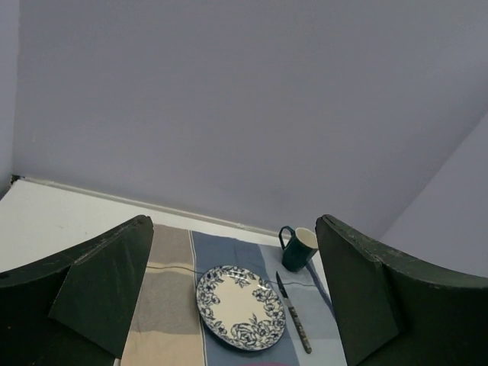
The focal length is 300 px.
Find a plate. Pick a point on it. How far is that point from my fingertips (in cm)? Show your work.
Where the fingertips would meet: at (234, 219), depth ≈ 14.9 cm
Plate: at (241, 309), depth ≈ 66.3 cm
Ahead = object depth - fingertip depth = 66.3 - 14.9 = 51.4 cm
Right of the fingertips ≈ -0.5 cm
Down from the fingertips ≈ 25.5 cm
Distance = √(ahead² + right² + down²) = √(51.4² + (-0.5)² + 25.5²) = 57.4 cm
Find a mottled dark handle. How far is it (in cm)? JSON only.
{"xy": [293, 314], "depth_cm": 71.6}
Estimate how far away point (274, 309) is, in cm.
69.7
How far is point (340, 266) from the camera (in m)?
0.116
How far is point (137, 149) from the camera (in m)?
0.769
